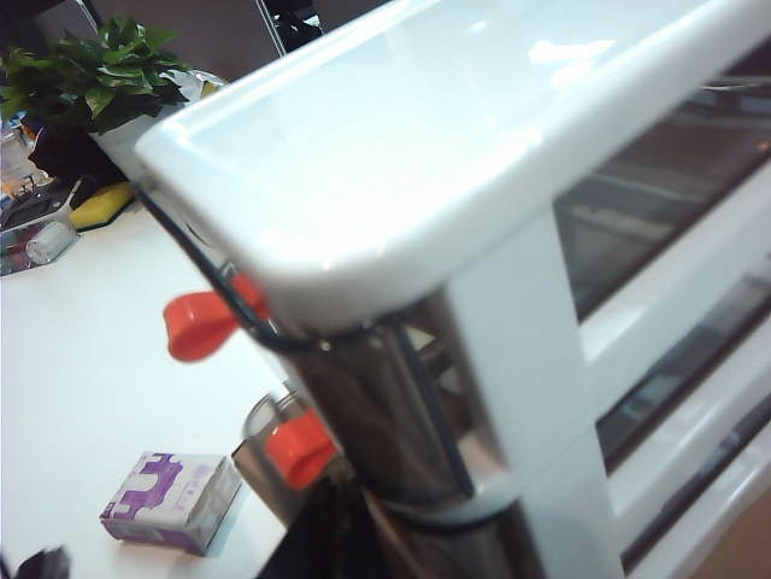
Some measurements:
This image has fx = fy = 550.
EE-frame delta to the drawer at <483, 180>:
Right 2.0 cm / up 5.7 cm / forward 0.4 cm
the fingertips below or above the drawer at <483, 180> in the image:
Below
